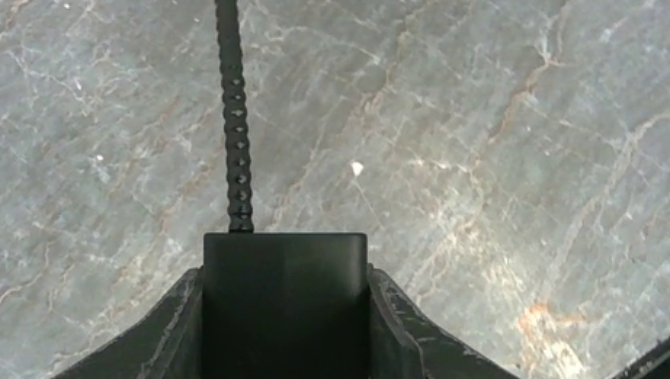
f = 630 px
**Question:** Let me know the depth of point x=382, y=7.
A: 405 mm B: 237 mm
**Answer:** B

**Question:** Say the depth of point x=241, y=206.
A: 31 mm B: 145 mm C: 67 mm D: 14 mm
**Answer:** B

**Question:** For this image, determine the depth of point x=487, y=372.
A: 170 mm B: 24 mm C: 88 mm D: 46 mm
**Answer:** C

